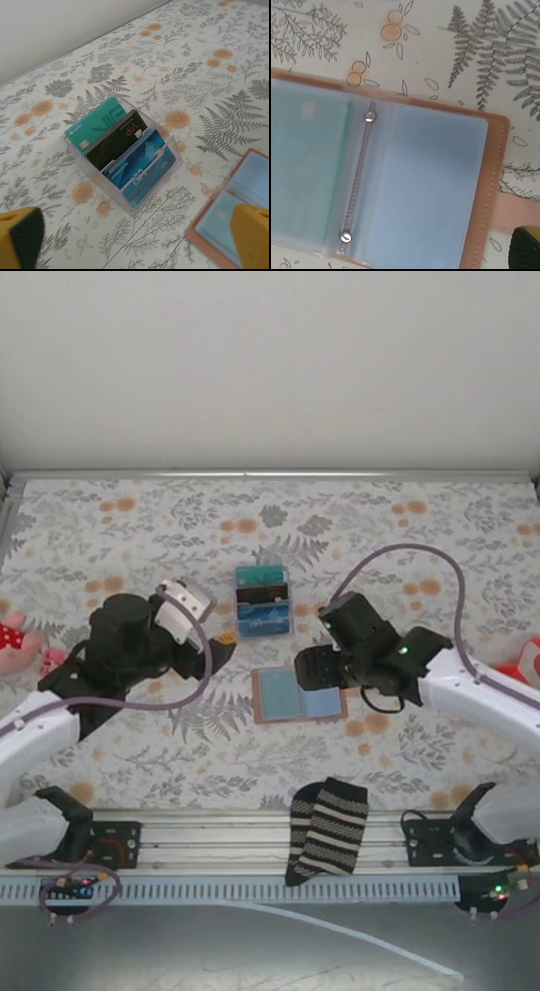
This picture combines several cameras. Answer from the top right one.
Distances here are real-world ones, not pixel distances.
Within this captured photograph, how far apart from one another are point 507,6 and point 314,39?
120mm

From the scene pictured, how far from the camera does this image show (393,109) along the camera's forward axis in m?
0.195

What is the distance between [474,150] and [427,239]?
0.183ft

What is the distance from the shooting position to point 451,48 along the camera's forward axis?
200mm

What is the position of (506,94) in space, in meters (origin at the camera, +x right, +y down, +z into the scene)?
(0.058, -0.023, 0.195)

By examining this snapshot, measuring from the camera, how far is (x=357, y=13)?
0.208m

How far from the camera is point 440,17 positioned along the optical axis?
0.661 ft

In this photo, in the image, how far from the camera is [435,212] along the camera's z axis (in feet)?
0.626

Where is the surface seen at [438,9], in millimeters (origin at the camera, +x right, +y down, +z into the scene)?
(20, -76, 202)

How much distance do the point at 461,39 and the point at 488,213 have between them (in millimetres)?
101

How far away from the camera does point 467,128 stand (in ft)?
0.613

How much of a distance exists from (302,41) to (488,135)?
13.1 cm

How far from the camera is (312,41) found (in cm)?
21.2

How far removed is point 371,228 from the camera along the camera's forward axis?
19.6 centimetres

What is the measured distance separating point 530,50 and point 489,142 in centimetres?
5.8

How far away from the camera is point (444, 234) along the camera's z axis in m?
0.189

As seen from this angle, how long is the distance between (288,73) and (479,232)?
0.498 ft

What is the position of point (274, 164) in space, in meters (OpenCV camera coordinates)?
(-0.080, 0.019, 0.201)
